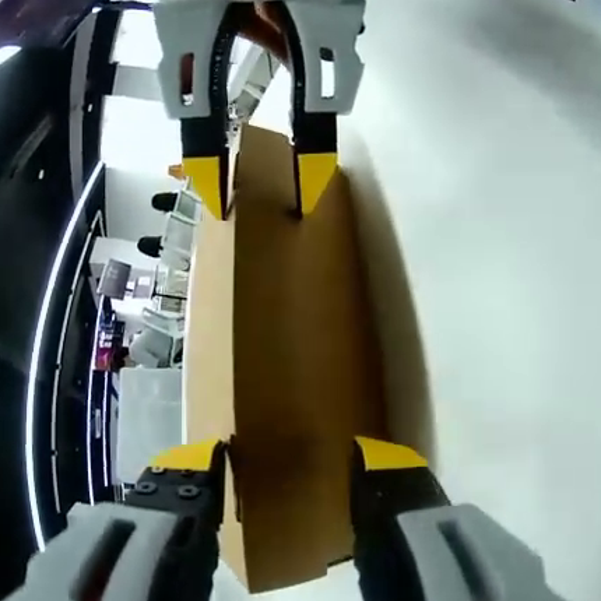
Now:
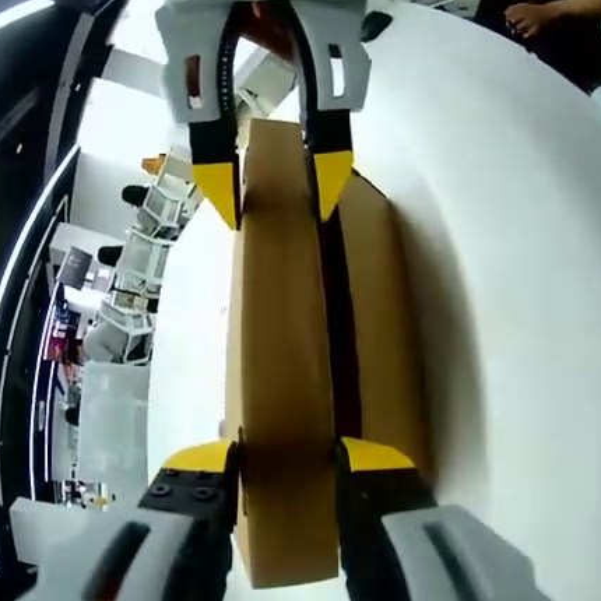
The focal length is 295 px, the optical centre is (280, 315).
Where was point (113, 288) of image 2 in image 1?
[156, 294]
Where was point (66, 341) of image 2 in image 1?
[112, 350]
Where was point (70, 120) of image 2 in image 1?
[90, 139]
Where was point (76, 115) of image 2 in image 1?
[94, 133]
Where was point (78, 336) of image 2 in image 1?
[125, 344]
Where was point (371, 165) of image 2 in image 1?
hidden
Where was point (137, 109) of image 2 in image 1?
[154, 119]
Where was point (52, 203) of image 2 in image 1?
[86, 219]
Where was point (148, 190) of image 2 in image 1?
[177, 196]
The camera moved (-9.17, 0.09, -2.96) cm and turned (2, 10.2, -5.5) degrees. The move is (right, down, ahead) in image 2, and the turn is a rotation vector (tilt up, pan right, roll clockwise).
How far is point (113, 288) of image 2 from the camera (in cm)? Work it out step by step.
Same point in image 1: (156, 294)
Lens distortion: too large to triangulate
Depth ≈ 321.0 cm
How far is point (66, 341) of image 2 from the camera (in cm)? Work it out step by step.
Same point in image 1: (112, 350)
Lens distortion: too large to triangulate
Depth ≈ 269.4 cm
